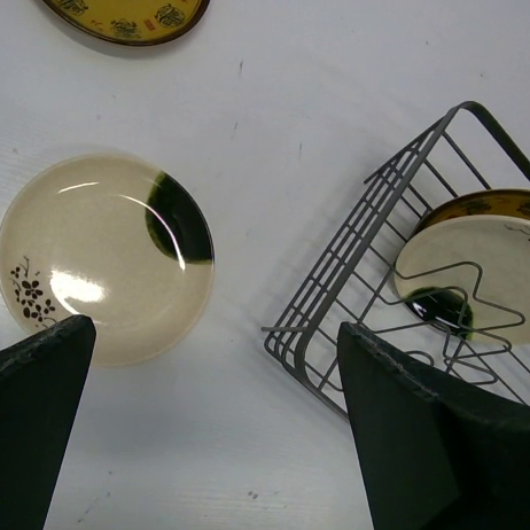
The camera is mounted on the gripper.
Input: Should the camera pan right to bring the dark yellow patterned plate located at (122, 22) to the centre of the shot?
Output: no
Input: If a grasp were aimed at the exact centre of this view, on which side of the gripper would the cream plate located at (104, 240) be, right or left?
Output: left
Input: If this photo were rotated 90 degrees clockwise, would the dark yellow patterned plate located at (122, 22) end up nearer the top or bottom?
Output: top
